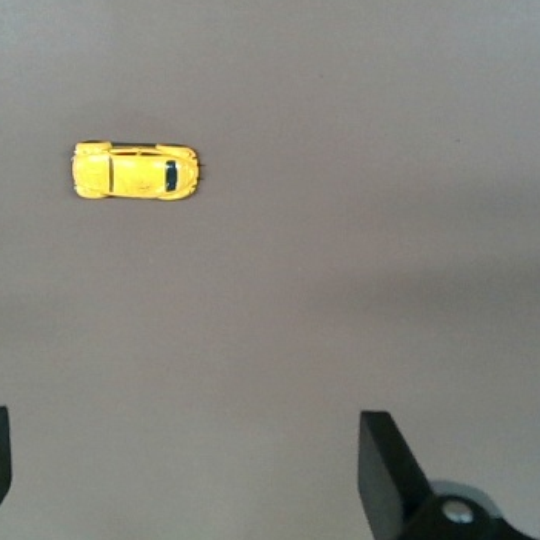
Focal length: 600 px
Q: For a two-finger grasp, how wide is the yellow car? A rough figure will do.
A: 5 cm
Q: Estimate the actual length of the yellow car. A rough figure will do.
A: 10 cm
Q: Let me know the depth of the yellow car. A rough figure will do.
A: 49 cm
